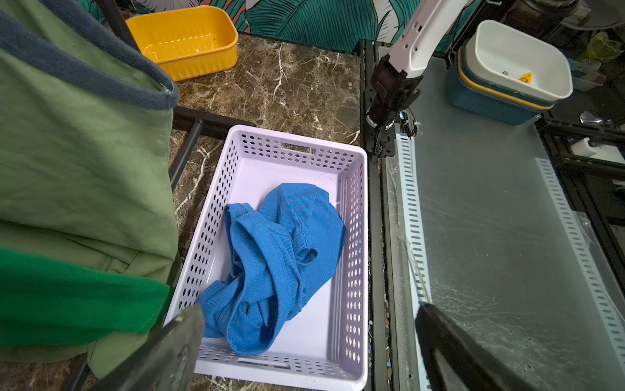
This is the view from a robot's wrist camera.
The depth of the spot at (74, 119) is 0.159 m.
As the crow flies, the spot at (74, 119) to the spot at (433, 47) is 0.460 m.
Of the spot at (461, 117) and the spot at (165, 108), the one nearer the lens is the spot at (165, 108).
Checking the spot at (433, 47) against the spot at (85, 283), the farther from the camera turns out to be the spot at (433, 47).
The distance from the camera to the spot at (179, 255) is 0.362 m.
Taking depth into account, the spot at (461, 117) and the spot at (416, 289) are 0.465 m apart.
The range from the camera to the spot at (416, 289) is 0.399 m.
